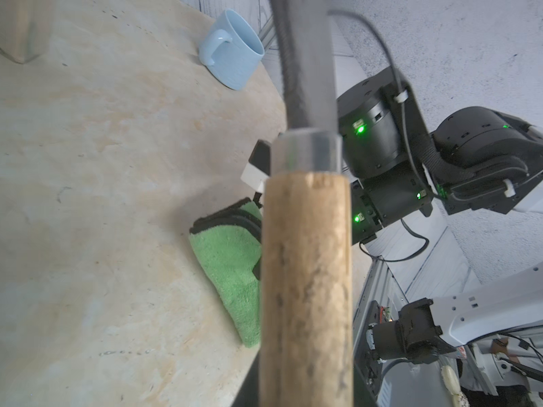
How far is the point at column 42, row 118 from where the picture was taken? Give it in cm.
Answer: 23.4
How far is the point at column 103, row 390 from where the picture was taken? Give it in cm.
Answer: 17.6
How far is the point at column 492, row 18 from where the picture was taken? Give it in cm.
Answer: 43.9
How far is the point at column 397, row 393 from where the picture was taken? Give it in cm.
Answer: 42.6
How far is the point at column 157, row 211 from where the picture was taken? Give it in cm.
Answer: 26.7
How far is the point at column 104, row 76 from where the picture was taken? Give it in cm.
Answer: 29.9
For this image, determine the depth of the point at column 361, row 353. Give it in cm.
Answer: 39.9
